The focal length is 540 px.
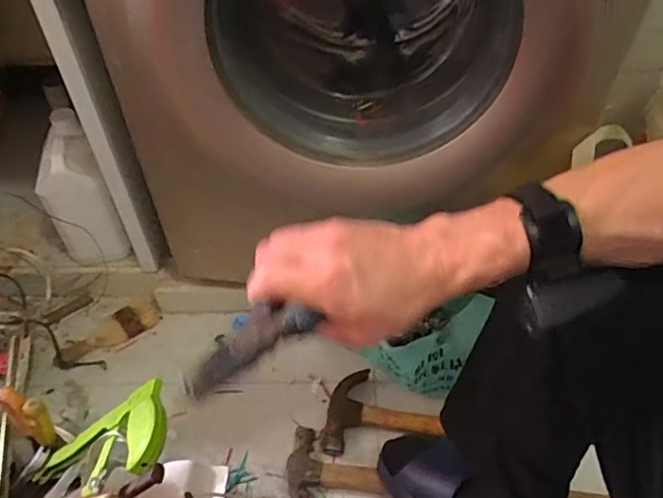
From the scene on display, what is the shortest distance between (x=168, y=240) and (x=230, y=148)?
241 mm

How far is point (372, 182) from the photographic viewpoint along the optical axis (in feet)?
2.332

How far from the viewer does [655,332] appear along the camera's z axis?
0.387m

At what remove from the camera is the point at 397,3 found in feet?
3.167

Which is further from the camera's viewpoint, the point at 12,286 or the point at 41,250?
the point at 41,250

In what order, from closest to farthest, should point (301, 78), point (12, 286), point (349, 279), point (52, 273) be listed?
point (349, 279), point (301, 78), point (12, 286), point (52, 273)

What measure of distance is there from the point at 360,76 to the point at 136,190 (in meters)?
0.518

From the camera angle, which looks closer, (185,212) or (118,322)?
(185,212)

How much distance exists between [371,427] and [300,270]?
557 mm

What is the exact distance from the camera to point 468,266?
1.186 ft

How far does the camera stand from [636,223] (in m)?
0.356

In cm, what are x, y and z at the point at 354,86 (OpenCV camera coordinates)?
(4.8, -33.2, 109.9)

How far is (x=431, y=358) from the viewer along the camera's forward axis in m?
0.790

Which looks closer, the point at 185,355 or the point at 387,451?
the point at 387,451

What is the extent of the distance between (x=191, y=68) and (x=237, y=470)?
564 millimetres

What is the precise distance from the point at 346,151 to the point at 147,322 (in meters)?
0.508

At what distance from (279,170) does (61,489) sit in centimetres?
44.3

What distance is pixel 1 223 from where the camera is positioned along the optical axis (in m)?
1.031

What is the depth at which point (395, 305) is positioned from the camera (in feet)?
1.171

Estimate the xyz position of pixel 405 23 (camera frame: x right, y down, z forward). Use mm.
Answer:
(144, -436, 1033)

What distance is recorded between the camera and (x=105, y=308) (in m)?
1.005

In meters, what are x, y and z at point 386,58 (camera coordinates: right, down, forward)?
(0.107, -0.369, 1.037)

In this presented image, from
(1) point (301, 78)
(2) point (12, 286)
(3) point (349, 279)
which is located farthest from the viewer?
(2) point (12, 286)
